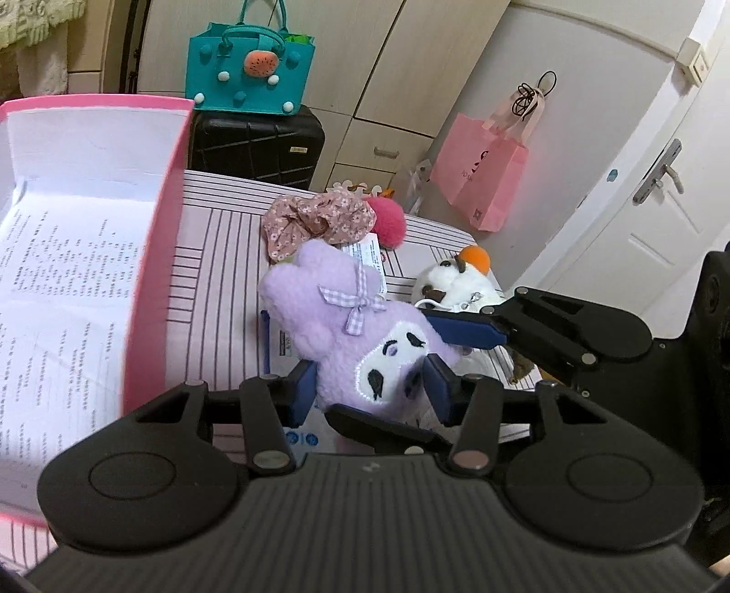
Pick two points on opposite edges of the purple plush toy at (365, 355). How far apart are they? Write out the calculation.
Physical size ≈ 9.8 cm
Opposite edges: (270, 269), (422, 407)
Size in the image = √((422 − 270)² + (407 − 269)²) = 205 px
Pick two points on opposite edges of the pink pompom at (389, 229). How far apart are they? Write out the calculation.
Physical size ≈ 5.8 cm
Opposite edges: (382, 197), (394, 249)
Size in the image = √((394 − 382)² + (249 − 197)²) = 53 px
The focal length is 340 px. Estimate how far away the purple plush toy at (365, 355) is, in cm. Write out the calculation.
Distance from the camera = focal length × physical size ÷ size in the image = 340 × 9.8 ÷ 205 = 16.3 cm
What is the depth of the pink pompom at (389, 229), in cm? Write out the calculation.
Distance from the camera = focal length × physical size ÷ size in the image = 340 × 5.8 ÷ 53 = 37.2 cm
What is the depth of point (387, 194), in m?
1.186
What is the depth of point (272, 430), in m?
0.072
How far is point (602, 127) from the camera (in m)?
0.599
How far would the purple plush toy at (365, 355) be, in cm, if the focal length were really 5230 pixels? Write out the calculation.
Distance from the camera = focal length × physical size ÷ size in the image = 5230 × 9.8 ÷ 205 = 250.0 cm
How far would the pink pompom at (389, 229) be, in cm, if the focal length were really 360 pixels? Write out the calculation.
Distance from the camera = focal length × physical size ÷ size in the image = 360 × 5.8 ÷ 53 = 39.4 cm
